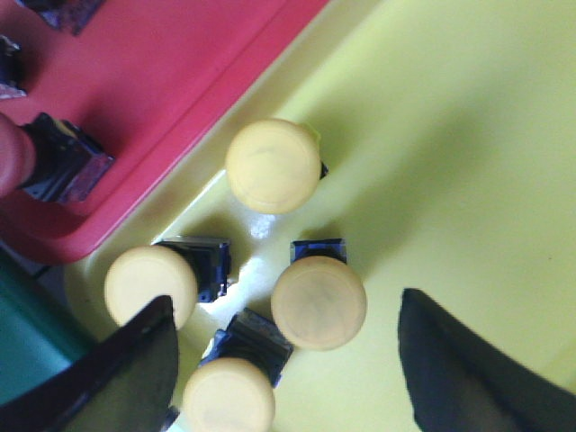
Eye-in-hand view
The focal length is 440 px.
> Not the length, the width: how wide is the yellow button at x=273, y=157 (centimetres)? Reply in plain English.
My estimate is 3.8 cm.
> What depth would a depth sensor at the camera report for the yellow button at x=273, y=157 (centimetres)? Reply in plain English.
I'd estimate 17.4 cm.
